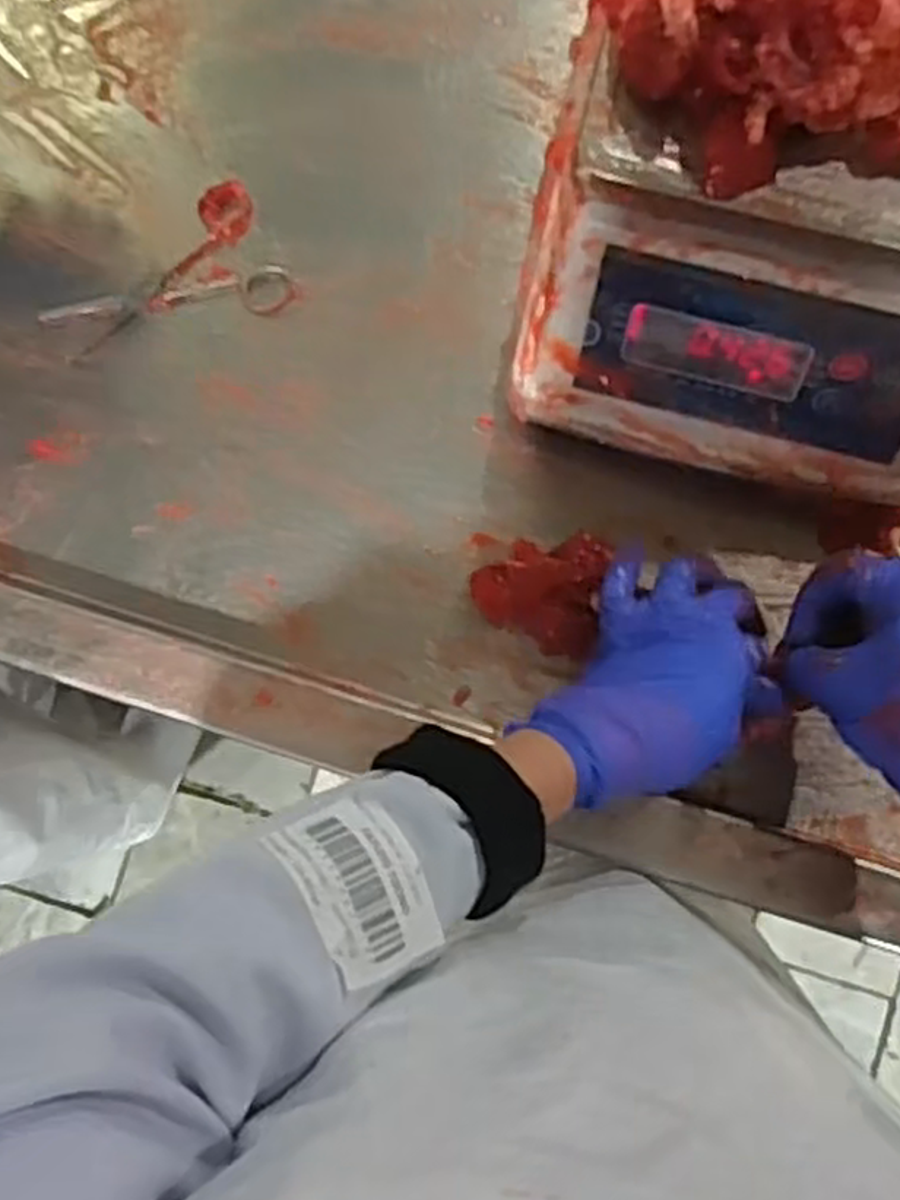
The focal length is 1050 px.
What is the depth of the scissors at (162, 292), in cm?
57.9
